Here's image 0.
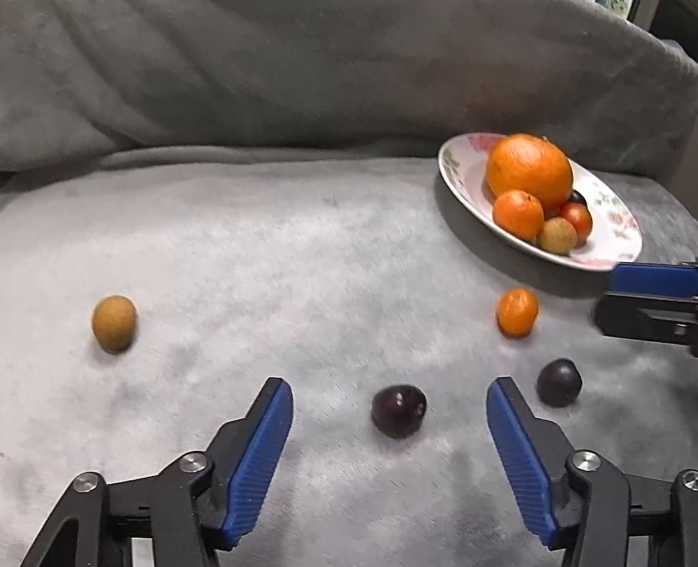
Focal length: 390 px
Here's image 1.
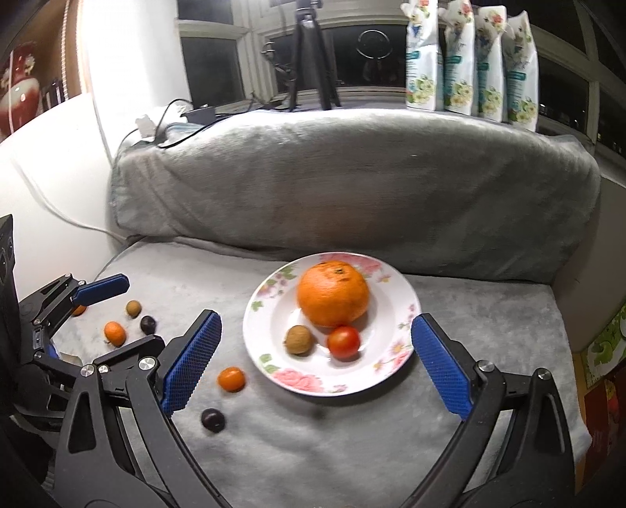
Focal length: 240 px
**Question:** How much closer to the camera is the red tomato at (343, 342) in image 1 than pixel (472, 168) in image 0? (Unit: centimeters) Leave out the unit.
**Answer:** 10

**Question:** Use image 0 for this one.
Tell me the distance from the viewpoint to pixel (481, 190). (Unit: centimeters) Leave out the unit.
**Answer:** 30

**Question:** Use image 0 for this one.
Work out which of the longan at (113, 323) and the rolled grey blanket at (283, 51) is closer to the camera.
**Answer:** longan

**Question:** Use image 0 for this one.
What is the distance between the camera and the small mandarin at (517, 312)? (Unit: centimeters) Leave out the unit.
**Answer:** 20

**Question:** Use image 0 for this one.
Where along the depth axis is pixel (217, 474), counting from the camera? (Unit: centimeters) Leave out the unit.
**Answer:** 7

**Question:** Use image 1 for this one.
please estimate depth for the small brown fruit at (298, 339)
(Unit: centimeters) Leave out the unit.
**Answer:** 22

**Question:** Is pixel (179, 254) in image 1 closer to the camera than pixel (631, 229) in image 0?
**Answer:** No

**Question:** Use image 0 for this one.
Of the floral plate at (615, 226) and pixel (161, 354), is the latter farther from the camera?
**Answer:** No

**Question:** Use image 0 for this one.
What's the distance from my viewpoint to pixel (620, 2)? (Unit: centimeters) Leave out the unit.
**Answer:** 38

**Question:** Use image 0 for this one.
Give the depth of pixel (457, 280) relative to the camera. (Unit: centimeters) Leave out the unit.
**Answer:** 23

